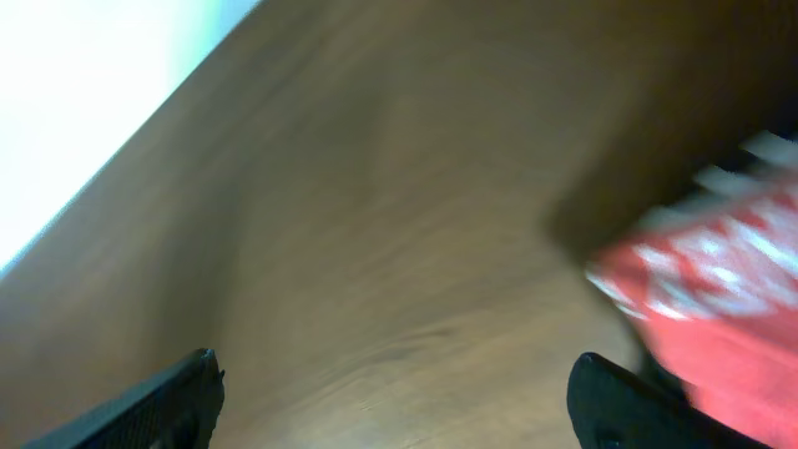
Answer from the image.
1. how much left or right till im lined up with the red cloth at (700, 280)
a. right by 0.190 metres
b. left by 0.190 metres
a. right by 0.190 metres
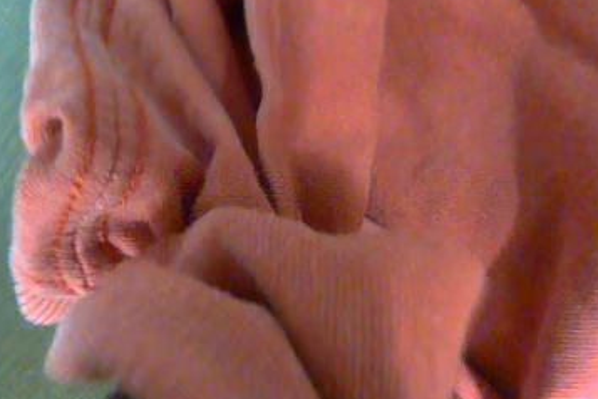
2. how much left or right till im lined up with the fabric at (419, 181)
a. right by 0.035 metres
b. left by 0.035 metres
a. right by 0.035 metres
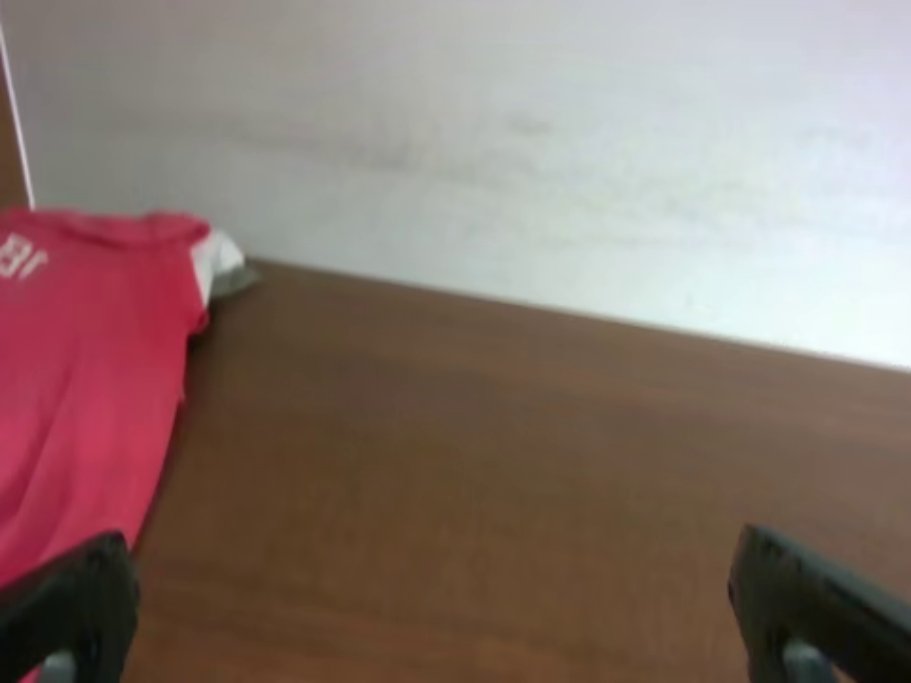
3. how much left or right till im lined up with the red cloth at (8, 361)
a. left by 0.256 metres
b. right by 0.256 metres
a. left by 0.256 metres
